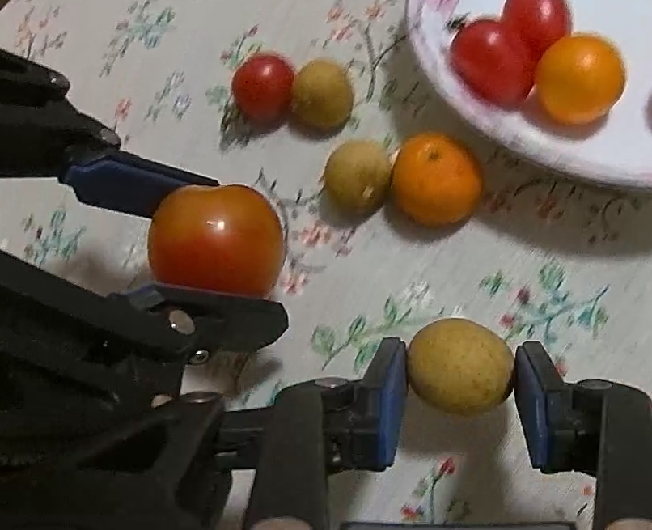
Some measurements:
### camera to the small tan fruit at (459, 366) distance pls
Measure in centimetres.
13.2 centimeters

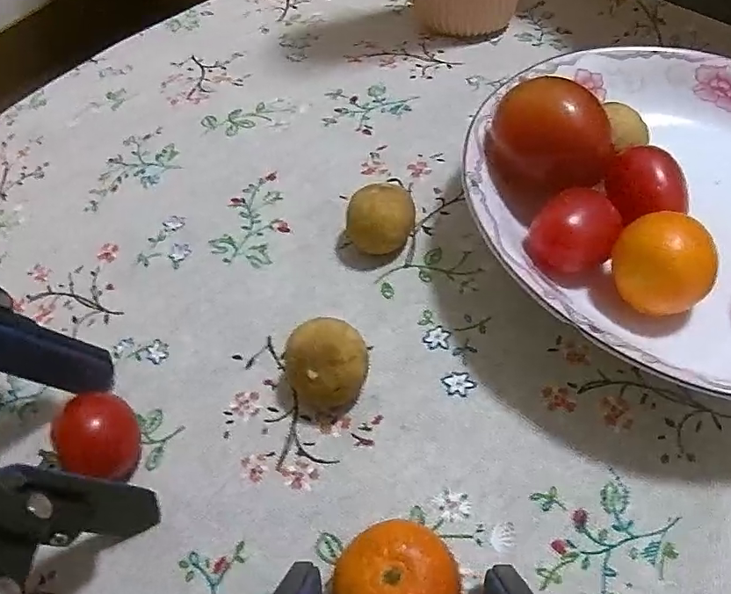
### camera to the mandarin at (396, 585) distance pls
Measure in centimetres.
13.1 centimeters

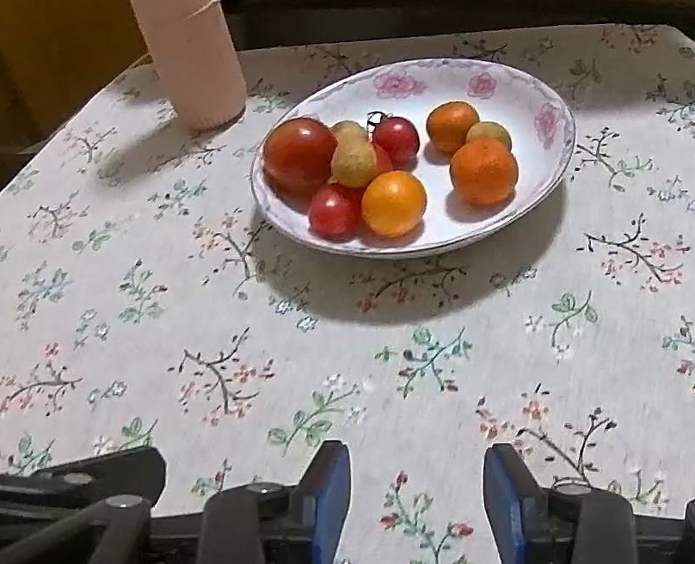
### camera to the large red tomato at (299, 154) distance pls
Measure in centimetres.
34.4 centimeters

